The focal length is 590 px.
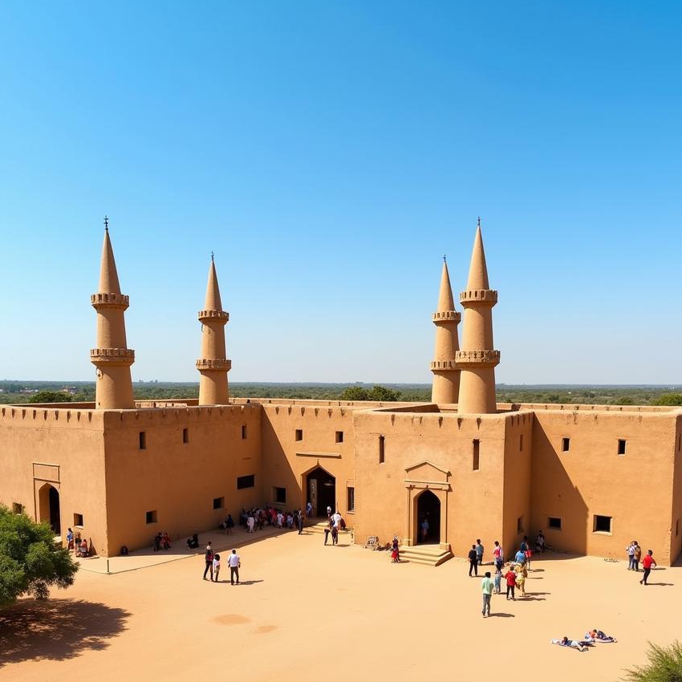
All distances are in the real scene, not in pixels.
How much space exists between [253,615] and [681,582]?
14.2 meters

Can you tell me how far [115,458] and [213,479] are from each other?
556 centimetres

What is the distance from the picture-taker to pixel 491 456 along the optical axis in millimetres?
21693

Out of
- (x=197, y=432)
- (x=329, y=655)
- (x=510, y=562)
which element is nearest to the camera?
(x=329, y=655)

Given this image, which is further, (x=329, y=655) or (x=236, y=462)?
(x=236, y=462)

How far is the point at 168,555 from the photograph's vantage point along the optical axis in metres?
22.4

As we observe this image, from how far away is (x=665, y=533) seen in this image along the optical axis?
21463 millimetres

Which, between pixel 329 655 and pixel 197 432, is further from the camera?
pixel 197 432

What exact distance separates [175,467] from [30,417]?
6483 mm

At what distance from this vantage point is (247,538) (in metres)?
25.1

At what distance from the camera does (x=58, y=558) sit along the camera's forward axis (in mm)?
16150

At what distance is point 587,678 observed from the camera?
13.0 m

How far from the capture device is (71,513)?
75.7 ft

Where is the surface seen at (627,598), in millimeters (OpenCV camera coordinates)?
(8672, 7837, 18057)

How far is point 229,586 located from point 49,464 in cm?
1016

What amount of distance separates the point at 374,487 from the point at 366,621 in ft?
26.7

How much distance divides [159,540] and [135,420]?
490cm

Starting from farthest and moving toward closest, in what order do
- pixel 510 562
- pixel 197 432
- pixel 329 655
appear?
pixel 197 432, pixel 510 562, pixel 329 655

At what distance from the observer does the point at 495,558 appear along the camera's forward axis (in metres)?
20.5

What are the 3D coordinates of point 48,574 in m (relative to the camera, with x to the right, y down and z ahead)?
(-7.87, 6.31, 15.51)

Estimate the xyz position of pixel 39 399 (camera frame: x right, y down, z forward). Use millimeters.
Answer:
(-24518, 4802, 47259)

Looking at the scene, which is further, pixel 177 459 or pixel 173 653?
pixel 177 459

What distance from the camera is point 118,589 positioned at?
731 inches
